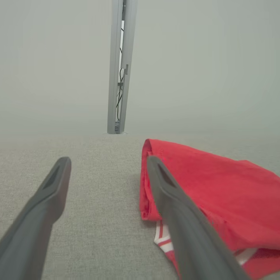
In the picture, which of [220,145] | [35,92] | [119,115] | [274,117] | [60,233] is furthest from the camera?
[274,117]

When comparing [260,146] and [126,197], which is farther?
[260,146]

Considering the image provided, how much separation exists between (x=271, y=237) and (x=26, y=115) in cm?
73.2

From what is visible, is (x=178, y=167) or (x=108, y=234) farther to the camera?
(x=178, y=167)

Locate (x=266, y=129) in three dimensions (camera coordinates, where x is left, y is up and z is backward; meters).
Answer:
(-0.549, 0.047, -0.904)

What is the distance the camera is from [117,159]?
350 millimetres

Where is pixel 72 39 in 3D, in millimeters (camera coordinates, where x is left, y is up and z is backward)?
(212, 320, -590)

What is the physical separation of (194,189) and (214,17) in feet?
2.123

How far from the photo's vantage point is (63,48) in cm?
59.3

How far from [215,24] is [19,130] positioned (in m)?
0.787

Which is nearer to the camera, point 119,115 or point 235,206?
point 235,206

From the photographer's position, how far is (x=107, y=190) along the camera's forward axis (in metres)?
0.270

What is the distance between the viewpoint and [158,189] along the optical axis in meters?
0.085

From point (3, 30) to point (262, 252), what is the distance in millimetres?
772

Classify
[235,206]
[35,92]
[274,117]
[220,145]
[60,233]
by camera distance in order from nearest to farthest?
[60,233] → [235,206] → [220,145] → [35,92] → [274,117]

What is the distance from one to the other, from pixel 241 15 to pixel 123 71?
0.427m

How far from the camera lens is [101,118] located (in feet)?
2.396

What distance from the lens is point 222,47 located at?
2.356ft

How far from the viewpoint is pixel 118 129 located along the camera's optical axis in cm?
78.3

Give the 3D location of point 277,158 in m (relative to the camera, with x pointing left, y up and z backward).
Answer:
(-0.297, -0.041, -0.450)

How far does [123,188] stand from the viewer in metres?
0.280

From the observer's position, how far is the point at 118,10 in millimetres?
597

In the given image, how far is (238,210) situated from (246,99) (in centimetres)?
71.4
